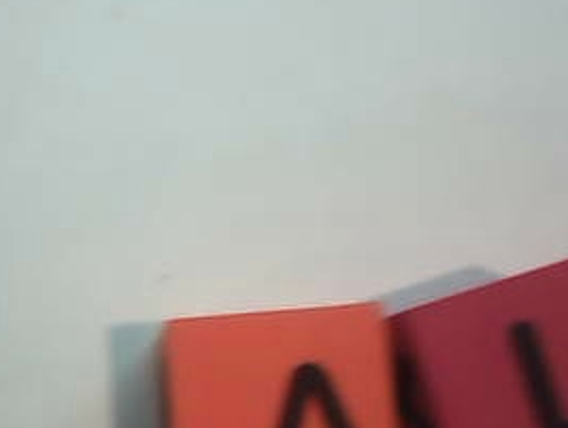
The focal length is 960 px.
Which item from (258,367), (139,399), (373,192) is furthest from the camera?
(373,192)

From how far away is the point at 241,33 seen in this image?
0.985 feet

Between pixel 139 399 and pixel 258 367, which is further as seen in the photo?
pixel 139 399

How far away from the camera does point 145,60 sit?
0.293 m

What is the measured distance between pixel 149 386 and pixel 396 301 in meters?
0.077

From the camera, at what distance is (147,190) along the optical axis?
0.284 metres

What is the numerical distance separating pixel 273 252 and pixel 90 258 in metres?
0.054

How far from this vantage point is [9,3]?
29.0cm

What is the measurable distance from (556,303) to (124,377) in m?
0.117

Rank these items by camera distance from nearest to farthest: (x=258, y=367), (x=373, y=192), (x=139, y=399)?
(x=258, y=367), (x=139, y=399), (x=373, y=192)

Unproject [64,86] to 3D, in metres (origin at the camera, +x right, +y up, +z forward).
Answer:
(-0.066, 0.039, 0.287)

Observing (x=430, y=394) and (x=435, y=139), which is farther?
(x=435, y=139)

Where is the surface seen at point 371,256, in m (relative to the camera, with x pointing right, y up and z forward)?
(0.026, -0.013, 0.291)

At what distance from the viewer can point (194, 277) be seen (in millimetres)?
280

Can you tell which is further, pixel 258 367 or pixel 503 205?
pixel 503 205

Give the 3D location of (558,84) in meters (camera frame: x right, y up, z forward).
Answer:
(0.083, 0.039, 0.312)

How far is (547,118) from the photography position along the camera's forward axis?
0.309m

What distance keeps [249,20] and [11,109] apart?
7.8 cm

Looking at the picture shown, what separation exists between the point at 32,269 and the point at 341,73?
111 mm

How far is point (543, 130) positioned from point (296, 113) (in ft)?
0.247

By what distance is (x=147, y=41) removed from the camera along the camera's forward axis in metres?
0.295

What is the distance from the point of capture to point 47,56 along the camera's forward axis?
0.288 metres

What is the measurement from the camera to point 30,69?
0.287 m
